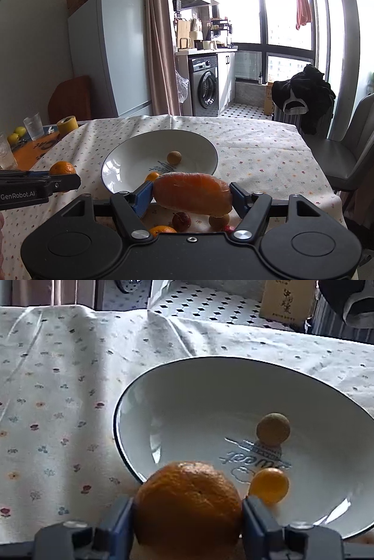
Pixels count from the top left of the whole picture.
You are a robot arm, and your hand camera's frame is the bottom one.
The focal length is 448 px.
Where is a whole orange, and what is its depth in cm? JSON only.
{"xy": [188, 506], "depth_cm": 12.6}
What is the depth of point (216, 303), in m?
2.611
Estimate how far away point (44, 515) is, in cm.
25.8
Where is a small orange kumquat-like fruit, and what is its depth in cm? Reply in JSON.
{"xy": [268, 483], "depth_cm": 28.2}
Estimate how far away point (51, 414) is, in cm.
34.1
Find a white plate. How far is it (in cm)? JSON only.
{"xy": [340, 420], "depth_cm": 35.2}
